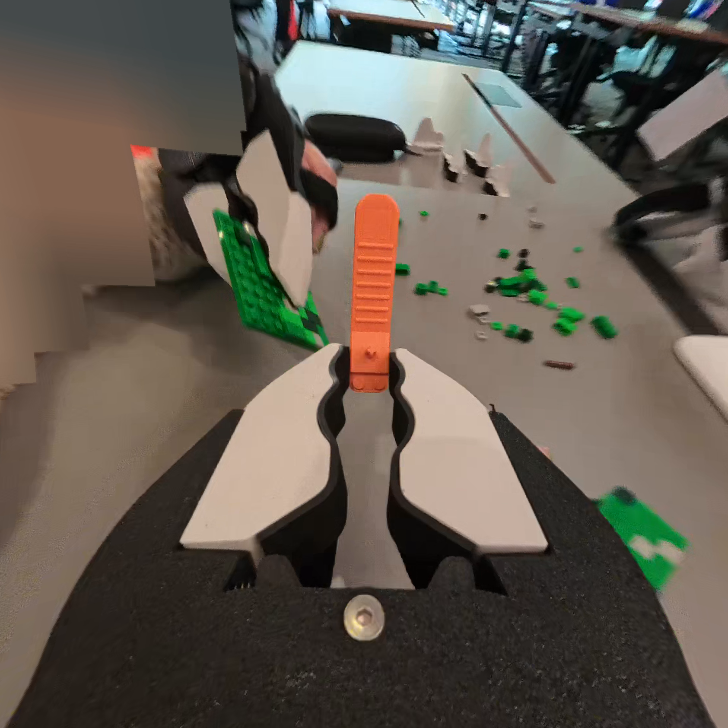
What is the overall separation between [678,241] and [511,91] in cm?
94.5

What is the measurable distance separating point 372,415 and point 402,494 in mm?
179

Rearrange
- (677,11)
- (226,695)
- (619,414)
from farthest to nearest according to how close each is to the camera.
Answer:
(677,11), (619,414), (226,695)

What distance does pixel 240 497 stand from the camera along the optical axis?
7.0 centimetres

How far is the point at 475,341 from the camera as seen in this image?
0.31m

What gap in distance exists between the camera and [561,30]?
3.22 m

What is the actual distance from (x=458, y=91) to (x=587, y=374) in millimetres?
1112

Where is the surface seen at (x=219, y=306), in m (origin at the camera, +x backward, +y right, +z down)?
(-0.306, -0.125, -0.049)

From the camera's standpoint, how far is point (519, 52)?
4955mm

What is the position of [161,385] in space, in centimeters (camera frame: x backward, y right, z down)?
(-24.7, -14.2, 1.6)

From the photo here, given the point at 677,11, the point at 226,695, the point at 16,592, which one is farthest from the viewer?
the point at 677,11

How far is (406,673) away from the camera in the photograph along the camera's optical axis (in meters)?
0.04

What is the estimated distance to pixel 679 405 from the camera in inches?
11.27

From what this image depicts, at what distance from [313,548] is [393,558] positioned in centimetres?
14.0

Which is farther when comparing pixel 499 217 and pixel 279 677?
pixel 499 217

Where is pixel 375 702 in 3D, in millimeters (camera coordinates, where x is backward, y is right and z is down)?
(-40, 1, 41)

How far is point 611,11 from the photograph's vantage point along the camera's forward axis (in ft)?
8.27

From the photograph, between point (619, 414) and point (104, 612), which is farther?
point (619, 414)

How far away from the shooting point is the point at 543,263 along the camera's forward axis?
1.342 ft

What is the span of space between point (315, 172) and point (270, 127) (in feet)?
0.12

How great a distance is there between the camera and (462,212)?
47.4cm

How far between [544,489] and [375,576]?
14.5 cm

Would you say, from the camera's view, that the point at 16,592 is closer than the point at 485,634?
No
